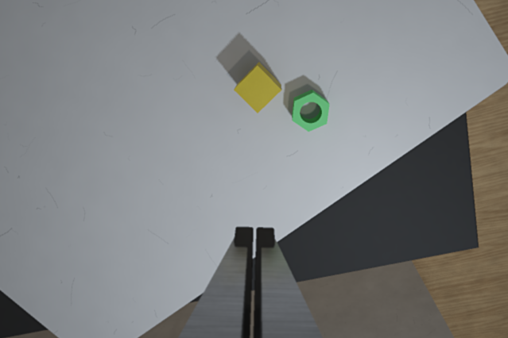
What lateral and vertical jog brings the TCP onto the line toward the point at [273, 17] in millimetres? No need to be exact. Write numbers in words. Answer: Thirteen millimetres to the right and sixty-eight millimetres up.
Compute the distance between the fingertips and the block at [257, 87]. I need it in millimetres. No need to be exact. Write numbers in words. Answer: Two hundred thirty-three millimetres.
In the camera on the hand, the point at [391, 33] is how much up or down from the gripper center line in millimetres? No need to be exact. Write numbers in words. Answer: Fifty-four millimetres up.
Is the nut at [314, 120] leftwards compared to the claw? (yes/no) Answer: No.
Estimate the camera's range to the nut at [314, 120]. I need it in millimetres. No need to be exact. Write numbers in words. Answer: Three hundred sixty-four millimetres.
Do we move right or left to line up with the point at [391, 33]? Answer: Right.
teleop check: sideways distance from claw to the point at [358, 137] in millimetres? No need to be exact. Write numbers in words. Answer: Ninety-seven millimetres to the right.
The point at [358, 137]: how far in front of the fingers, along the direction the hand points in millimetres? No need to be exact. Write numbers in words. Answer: Two hundred fifty-nine millimetres.
